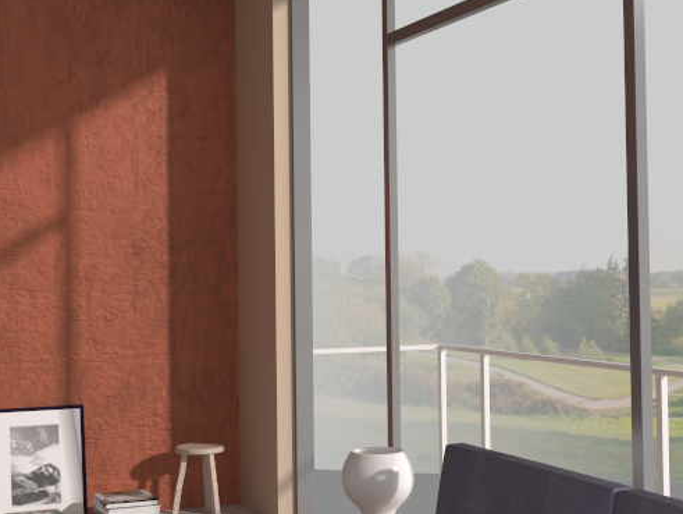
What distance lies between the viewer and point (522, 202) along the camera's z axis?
2247 centimetres

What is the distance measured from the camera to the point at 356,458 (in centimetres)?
376

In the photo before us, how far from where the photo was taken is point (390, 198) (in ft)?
16.4

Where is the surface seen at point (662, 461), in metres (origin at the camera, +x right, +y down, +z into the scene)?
(1.18, 0.75, 4.55)

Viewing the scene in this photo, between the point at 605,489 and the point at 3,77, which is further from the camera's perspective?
the point at 3,77

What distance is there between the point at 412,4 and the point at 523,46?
2275 millimetres

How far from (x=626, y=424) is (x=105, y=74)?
57.1ft

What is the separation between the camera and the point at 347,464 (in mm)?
3789

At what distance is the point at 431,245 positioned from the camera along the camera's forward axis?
23.0 m

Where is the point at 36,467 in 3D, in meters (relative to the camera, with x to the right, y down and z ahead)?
(-1.46, 1.00, 5.94)

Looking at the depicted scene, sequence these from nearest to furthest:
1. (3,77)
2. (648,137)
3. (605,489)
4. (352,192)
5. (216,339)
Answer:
1. (605,489)
2. (3,77)
3. (216,339)
4. (648,137)
5. (352,192)

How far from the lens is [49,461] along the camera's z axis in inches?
235

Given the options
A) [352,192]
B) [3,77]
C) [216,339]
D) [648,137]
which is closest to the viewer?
[3,77]

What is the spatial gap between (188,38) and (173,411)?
6.24 ft

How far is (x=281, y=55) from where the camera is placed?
589cm

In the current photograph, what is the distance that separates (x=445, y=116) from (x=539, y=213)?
252cm

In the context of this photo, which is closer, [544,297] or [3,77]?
[3,77]

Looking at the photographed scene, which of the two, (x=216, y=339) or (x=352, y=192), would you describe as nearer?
(x=216, y=339)

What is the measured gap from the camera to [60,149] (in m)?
6.06

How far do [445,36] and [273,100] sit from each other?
17.5m

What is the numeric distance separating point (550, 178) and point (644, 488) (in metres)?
19.3

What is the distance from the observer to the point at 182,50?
20.7 ft

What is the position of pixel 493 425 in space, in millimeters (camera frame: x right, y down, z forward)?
(2773, 3073, 22608)
